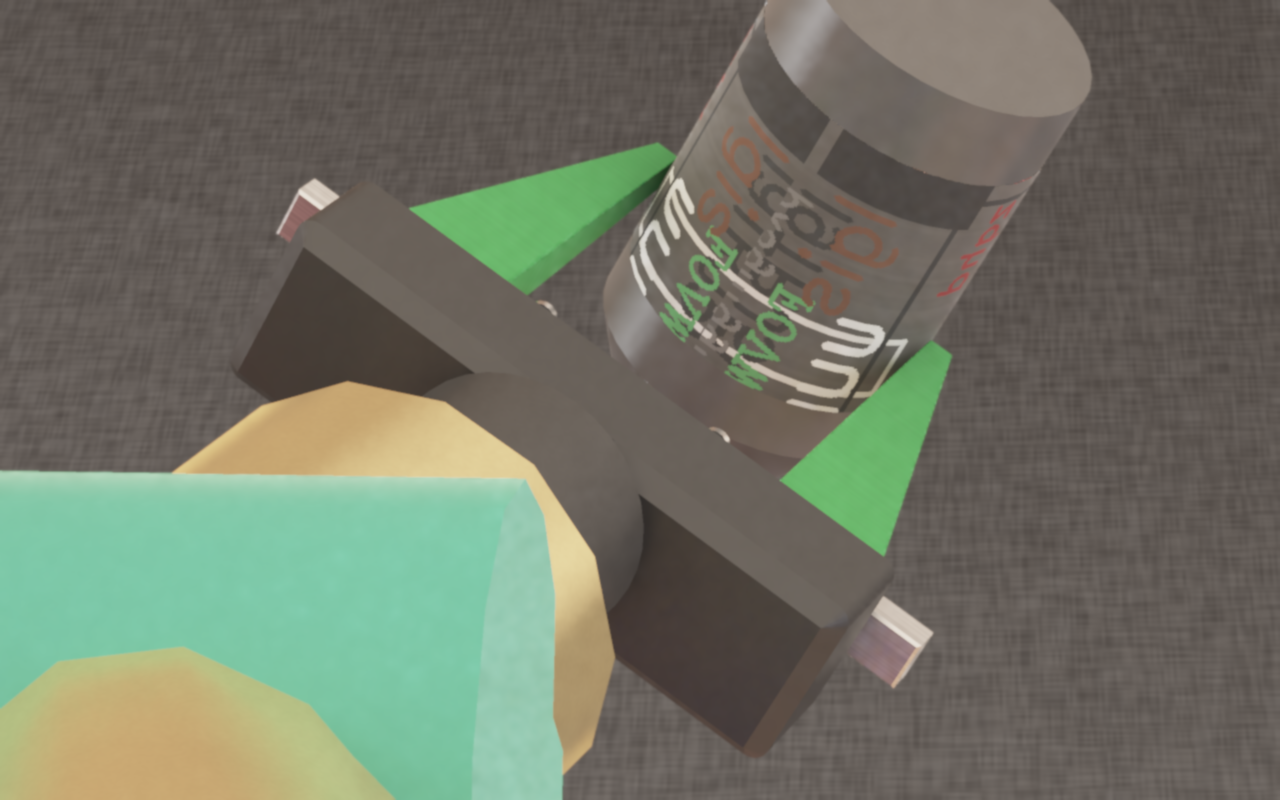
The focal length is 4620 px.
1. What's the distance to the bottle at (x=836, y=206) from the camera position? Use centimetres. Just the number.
76
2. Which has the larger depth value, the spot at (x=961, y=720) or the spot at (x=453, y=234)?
spot at (x=961, y=720)
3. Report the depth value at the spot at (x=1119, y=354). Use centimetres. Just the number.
288
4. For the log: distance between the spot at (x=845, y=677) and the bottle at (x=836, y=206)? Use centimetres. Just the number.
189
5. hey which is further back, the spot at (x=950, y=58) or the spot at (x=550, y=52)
spot at (x=550, y=52)
